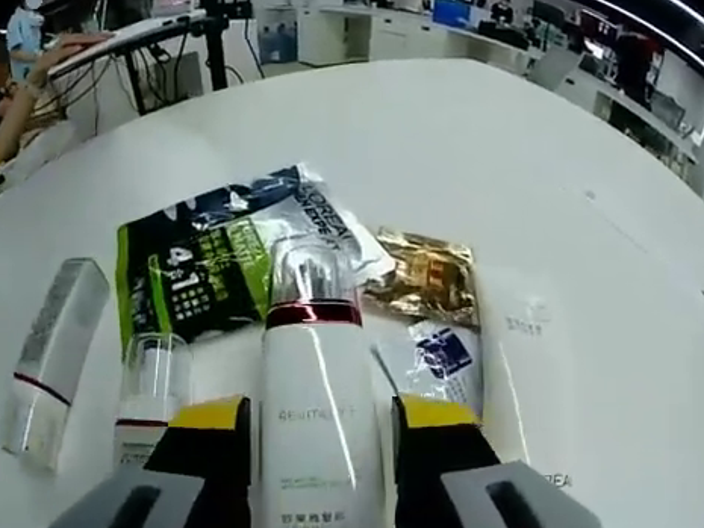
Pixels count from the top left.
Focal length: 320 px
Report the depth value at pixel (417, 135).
32.1 cm.

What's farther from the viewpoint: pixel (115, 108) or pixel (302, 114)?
Pixel (115, 108).

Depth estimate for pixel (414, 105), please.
39.2 cm.

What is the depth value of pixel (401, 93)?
42.8 cm.

